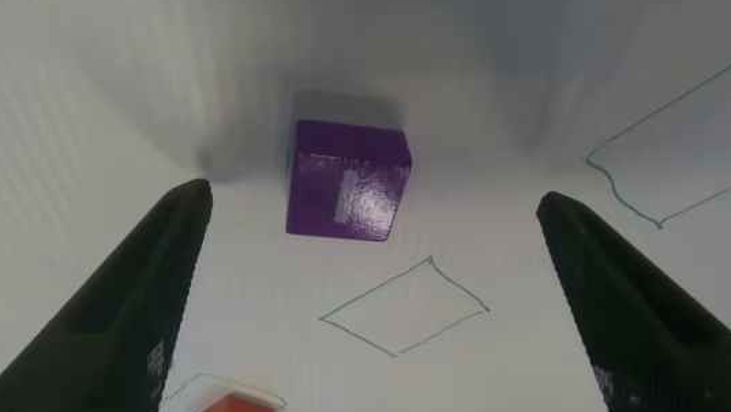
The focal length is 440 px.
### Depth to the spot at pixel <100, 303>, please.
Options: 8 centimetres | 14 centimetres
8 centimetres

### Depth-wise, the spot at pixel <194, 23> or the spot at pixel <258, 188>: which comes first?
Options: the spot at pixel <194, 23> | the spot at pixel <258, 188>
the spot at pixel <194, 23>

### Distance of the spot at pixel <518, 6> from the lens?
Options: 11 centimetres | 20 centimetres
11 centimetres

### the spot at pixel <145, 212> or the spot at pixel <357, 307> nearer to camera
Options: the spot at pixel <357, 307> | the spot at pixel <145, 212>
the spot at pixel <145, 212>

